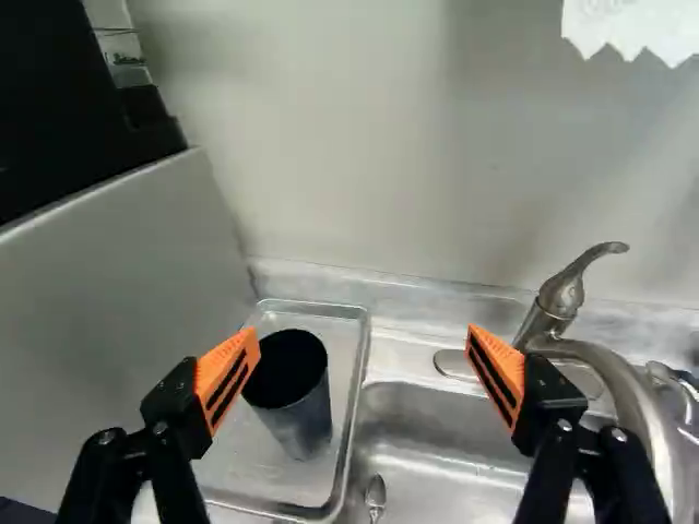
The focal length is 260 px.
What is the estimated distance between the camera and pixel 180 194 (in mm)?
316

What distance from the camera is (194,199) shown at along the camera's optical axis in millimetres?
339

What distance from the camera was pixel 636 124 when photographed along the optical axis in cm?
29.5

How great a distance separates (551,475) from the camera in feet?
0.287

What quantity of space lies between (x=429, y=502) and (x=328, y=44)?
2.345ft

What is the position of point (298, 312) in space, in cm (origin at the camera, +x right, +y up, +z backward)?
(-12.8, -8.3, -54.7)

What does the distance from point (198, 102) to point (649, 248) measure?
0.697 meters

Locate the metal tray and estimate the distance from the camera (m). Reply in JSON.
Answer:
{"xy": [352, 404], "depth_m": 0.405}

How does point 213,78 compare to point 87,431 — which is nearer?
point 87,431

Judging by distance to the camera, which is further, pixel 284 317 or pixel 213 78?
pixel 284 317

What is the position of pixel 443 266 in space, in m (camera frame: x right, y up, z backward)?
(0.150, 0.011, -0.471)

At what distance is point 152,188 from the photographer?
280 mm

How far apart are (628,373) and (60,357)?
0.481 m

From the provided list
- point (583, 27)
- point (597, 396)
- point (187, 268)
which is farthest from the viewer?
point (597, 396)

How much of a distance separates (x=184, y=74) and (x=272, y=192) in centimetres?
18.9

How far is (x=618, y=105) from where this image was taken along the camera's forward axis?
287 millimetres

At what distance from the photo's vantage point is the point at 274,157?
1.327ft

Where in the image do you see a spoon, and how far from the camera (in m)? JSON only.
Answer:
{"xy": [376, 497], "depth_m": 0.464}

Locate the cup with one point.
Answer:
(297, 399)

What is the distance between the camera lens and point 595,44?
12.0 cm
